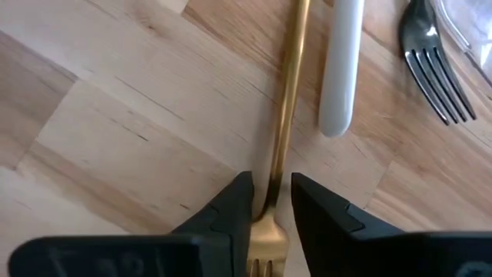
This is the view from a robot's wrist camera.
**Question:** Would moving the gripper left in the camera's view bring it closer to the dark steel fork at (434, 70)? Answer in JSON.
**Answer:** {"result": "no"}

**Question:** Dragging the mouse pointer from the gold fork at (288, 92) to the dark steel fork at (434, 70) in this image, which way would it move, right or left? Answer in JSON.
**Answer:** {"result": "right"}

